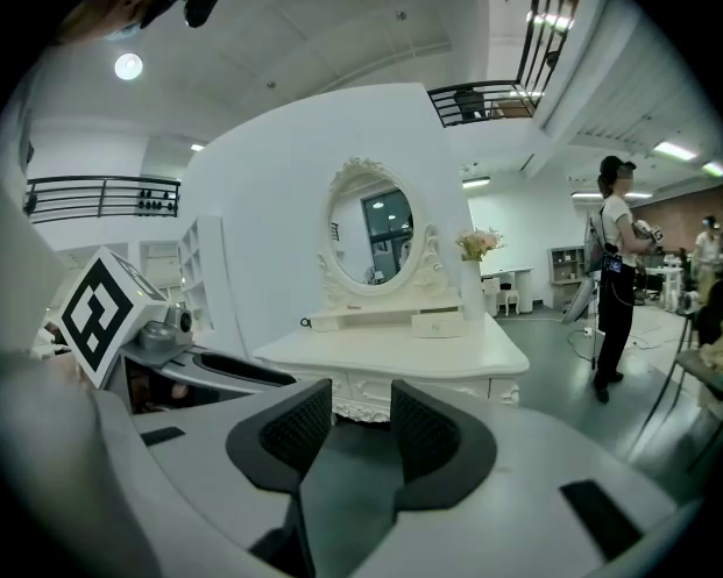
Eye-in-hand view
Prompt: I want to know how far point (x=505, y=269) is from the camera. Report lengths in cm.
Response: The camera is 237.9cm from point (x=505, y=269).

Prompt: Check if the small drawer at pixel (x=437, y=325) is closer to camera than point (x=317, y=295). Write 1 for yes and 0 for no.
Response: 1

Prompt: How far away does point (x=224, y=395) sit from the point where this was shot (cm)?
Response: 8.1cm, roughly.

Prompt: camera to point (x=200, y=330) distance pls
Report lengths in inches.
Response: It's 61.8in away.

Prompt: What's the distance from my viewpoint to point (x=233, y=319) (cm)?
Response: 150.2cm or so.

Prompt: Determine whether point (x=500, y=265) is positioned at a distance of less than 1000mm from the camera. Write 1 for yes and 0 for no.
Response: 0

